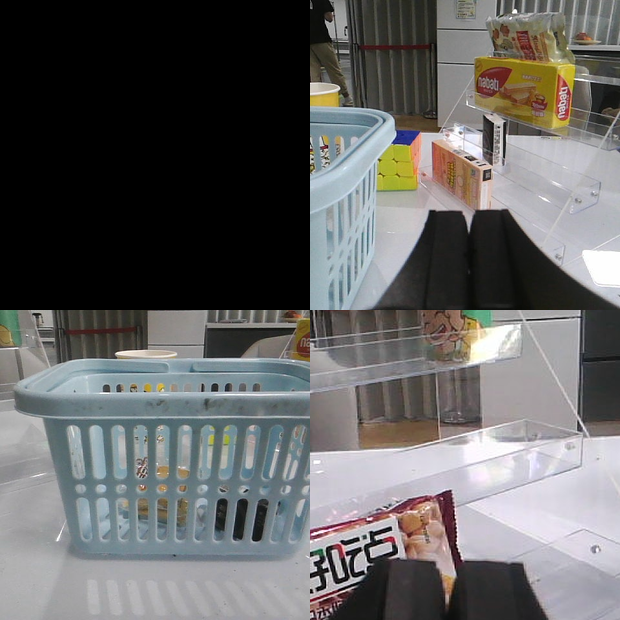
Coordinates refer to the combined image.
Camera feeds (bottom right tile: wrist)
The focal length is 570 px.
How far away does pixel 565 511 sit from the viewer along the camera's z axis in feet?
2.18

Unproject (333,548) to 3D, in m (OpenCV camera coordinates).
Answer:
(-0.079, 0.050, 0.338)

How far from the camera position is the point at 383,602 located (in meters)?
0.10

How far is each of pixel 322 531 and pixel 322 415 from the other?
4.426ft

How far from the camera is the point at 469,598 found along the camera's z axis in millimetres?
98

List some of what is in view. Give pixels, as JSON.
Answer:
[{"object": "clear plastic rack", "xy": [369, 467]}, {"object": "maroon snack packet", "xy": [357, 573]}]

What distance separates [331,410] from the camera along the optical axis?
1639mm

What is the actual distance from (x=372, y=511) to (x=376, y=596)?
279 mm

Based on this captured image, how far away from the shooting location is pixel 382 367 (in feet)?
1.50

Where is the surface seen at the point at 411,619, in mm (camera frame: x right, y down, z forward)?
(-9, 25, 93)

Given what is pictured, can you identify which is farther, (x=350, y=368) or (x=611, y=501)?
(x=611, y=501)

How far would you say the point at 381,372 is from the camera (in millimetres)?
457

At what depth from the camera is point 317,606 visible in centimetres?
32.9

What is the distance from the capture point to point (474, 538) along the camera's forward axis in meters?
0.61

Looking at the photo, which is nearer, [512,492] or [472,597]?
[472,597]

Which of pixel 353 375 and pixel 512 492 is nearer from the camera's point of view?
pixel 353 375

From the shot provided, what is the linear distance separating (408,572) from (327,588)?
24.0 cm

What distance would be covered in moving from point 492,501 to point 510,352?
229 millimetres
